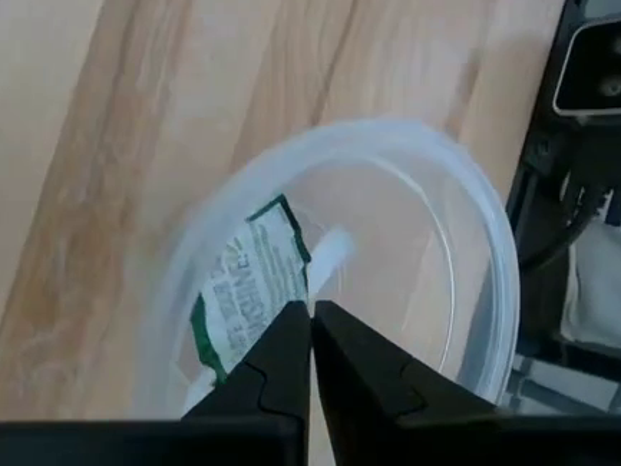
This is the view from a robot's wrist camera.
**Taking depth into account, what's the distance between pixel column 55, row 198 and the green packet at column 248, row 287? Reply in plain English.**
The straight-line distance between pixel column 55, row 198 and the green packet at column 248, row 287 is 5.6 centimeters.

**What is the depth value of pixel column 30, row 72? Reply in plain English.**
The scene depth at pixel column 30, row 72 is 10.1 centimeters.

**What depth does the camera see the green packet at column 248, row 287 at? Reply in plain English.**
Relative to the camera, the green packet at column 248, row 287 sits at a depth of 13.2 centimeters.

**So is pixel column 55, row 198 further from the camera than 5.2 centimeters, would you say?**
Yes

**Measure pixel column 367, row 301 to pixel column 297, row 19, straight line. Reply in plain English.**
From pixel column 367, row 301 to pixel column 297, row 19 it is 9.9 centimeters.

